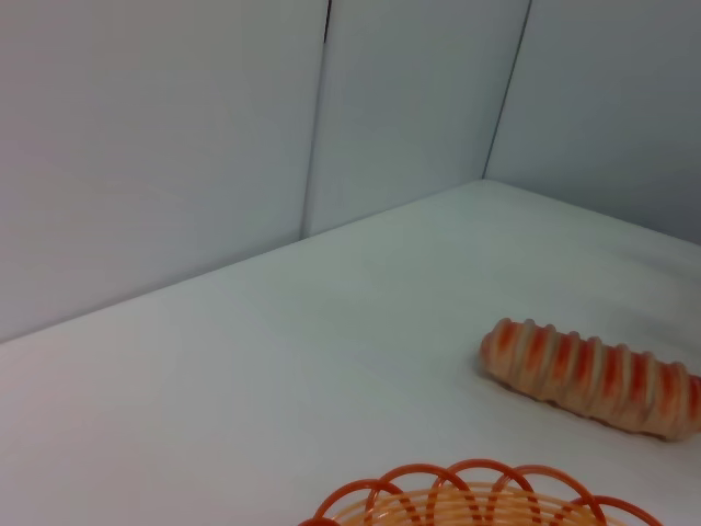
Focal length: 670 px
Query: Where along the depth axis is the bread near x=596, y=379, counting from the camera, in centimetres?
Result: Somewhere near 41.7 centimetres.
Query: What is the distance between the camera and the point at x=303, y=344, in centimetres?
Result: I'd say 45.7 centimetres.
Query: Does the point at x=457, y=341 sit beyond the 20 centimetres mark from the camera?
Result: Yep.
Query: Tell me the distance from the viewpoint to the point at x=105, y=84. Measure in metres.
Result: 0.401 metres.
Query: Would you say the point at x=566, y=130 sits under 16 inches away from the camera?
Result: Nope.
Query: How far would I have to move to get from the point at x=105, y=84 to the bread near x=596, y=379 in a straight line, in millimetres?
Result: Roughly 348 millimetres in a straight line.
